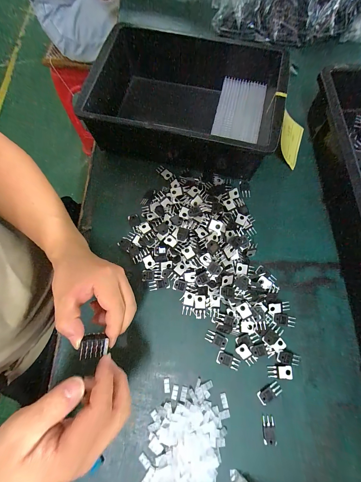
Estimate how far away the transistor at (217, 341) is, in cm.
28.2
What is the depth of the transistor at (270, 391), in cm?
26.5
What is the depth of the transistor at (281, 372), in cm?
27.0
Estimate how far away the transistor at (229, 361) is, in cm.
27.5
